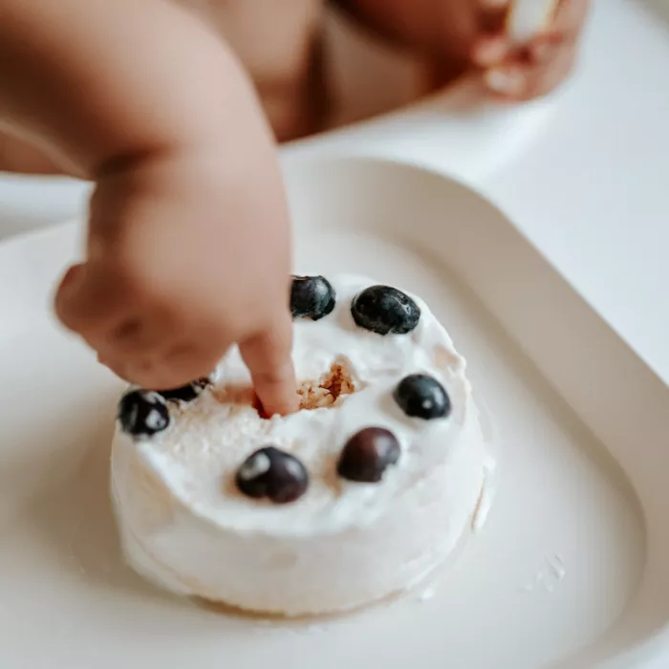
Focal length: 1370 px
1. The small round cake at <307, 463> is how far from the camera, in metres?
It's roughly 0.314 metres from the lens.
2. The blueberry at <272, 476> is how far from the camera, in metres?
It's roughly 0.306 metres from the lens.
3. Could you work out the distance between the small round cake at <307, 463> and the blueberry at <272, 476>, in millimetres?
Roughly 12 millimetres in a straight line.
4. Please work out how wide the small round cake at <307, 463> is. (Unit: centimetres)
roughly 8.8 centimetres
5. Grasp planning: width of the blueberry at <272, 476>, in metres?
Around 0.016 metres, I'd say.
